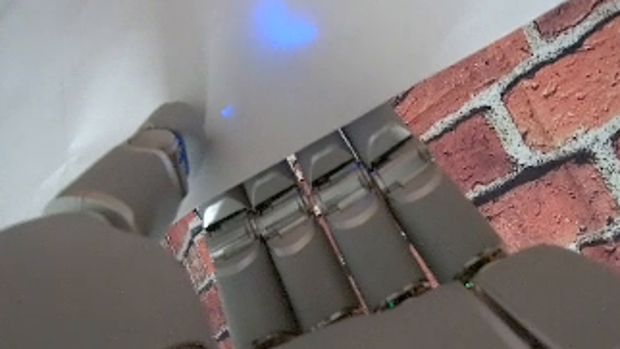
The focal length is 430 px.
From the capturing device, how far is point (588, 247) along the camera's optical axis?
1.074 ft

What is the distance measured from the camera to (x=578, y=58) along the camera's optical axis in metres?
0.319

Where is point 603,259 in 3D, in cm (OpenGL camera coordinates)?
(22.6, -6.0, -31.9)

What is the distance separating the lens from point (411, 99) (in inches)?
16.26

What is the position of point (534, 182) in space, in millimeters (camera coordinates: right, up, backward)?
(185, -7, -349)

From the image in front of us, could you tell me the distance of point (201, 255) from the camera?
607mm

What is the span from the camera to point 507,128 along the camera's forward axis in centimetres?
35.8

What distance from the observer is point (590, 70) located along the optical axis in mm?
316

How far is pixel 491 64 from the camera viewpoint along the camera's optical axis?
1.170 feet

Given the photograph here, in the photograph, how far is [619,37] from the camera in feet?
0.996

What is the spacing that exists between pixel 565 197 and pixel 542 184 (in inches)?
0.77

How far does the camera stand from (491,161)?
1.209ft

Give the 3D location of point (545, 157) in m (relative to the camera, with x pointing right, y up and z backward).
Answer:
(0.189, 0.012, -0.340)
